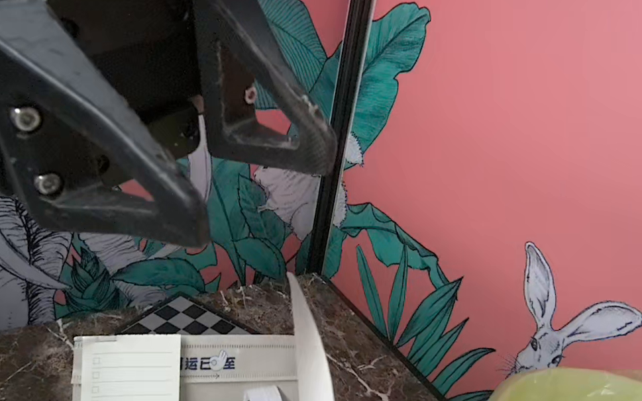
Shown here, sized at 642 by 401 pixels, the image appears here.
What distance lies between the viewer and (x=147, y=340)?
0.339 m

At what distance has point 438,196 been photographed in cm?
75.4

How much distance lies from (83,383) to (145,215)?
0.264 m

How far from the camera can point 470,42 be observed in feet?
2.294

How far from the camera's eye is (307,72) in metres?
0.865

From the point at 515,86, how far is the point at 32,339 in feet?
2.635

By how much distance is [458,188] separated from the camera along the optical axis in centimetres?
72.3

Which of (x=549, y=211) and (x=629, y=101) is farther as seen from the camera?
(x=549, y=211)

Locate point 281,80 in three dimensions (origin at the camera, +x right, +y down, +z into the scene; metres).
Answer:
(-0.013, -0.037, 0.152)

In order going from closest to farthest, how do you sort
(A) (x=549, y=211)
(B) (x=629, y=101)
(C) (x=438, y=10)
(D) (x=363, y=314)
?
(B) (x=629, y=101) < (A) (x=549, y=211) < (C) (x=438, y=10) < (D) (x=363, y=314)

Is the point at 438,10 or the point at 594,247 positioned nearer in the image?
the point at 594,247

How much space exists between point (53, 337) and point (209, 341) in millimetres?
478

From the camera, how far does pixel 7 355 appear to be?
2.114 feet

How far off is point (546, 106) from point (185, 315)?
629 mm

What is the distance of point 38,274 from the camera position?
0.736 meters

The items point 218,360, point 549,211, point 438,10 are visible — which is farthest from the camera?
point 438,10

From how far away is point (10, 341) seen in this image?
2.197 ft

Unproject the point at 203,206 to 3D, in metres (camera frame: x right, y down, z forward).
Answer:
(-0.031, 0.002, 0.117)

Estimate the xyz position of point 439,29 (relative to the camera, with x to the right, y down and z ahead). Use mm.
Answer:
(195, -259, 744)

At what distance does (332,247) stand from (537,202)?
48.3 cm

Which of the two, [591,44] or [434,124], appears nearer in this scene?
[591,44]

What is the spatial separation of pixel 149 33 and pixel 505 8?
2.028 feet

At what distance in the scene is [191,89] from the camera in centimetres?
19.3
